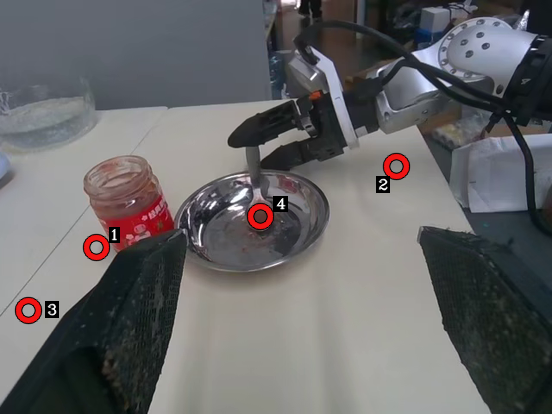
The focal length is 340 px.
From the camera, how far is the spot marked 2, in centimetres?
39.6
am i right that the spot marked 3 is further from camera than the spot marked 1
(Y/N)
N
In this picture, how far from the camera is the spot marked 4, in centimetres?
33.6
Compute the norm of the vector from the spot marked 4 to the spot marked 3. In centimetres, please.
21.9
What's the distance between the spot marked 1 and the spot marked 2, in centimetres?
34.0
